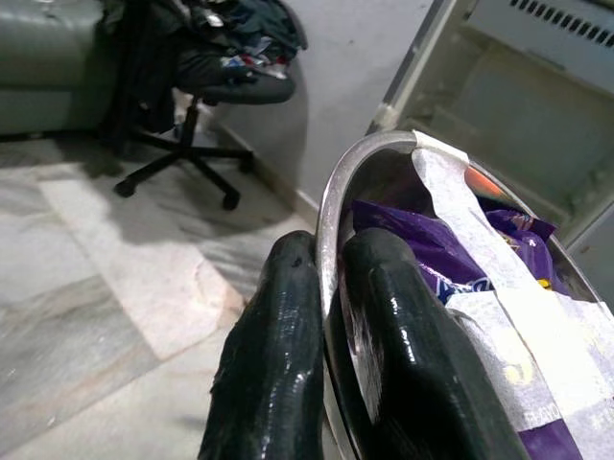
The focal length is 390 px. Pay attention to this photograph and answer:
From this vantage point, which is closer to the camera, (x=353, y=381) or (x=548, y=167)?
(x=353, y=381)

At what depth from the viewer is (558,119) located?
0.87m

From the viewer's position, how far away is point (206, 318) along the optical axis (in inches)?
40.35

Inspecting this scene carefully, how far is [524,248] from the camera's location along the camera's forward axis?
0.491ft

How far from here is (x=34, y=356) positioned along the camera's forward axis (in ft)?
2.67

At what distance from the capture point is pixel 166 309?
3.293 ft

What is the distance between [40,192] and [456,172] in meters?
1.32

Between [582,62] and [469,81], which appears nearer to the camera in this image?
[582,62]

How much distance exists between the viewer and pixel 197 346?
956 mm

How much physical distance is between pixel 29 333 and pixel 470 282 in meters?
1.00

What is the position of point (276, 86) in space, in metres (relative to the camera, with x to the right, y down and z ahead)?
(-0.087, -0.447, 1.244)

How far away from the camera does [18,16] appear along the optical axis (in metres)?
1.05

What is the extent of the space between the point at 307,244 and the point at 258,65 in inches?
49.24

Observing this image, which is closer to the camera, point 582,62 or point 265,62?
point 582,62

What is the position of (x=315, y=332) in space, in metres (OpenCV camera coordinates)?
(0.002, 0.017, 0.062)

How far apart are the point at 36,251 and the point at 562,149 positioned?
130.8 cm

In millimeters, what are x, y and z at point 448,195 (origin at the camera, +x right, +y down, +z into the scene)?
(52, -11, 140)

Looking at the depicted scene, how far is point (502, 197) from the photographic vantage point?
0.16 meters

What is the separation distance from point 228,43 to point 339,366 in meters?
1.20

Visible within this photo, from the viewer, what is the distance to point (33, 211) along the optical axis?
3.578ft

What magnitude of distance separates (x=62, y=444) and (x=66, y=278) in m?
0.40

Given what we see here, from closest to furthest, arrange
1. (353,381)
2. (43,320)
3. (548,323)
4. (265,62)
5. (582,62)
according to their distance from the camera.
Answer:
1. (353,381)
2. (548,323)
3. (582,62)
4. (43,320)
5. (265,62)

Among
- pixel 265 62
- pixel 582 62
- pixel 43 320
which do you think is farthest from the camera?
pixel 265 62
